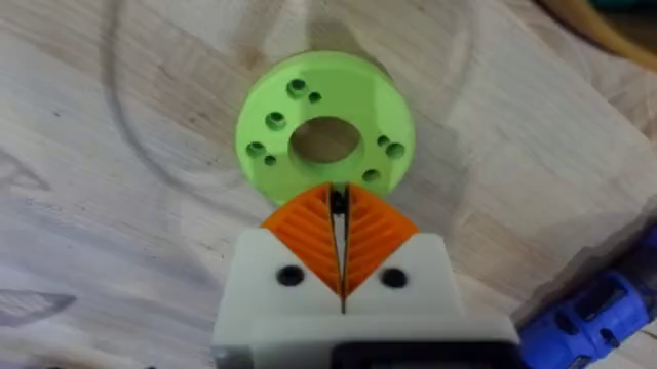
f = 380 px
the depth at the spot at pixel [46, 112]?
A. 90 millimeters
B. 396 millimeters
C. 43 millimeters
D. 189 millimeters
D.

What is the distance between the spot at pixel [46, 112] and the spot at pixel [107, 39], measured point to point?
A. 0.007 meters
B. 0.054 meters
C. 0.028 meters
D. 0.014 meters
B.

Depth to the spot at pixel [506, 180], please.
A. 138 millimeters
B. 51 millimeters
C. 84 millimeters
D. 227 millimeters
D.

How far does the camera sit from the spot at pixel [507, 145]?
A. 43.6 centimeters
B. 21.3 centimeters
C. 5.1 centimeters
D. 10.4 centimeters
B.

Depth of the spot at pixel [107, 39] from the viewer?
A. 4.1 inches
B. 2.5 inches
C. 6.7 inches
C.

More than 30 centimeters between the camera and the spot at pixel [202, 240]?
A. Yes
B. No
B.

